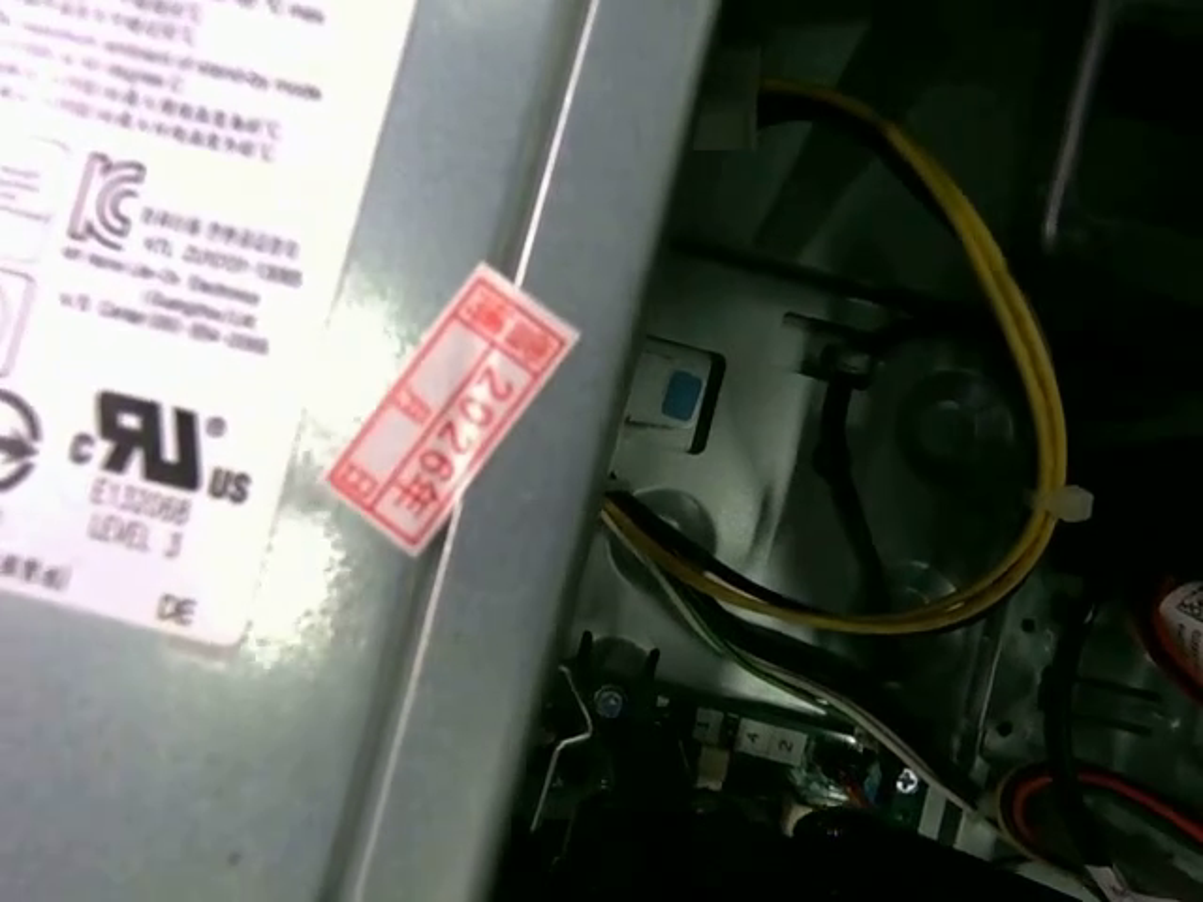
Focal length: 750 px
In the real world, how long is the red sticker at pixel (453, 412)? No need to be exact.
about 15 millimeters
Length of the straight line joining the red sticker at pixel (453, 412) and the white label at pixel (190, 376)? No need to be exact.
about 15 millimeters
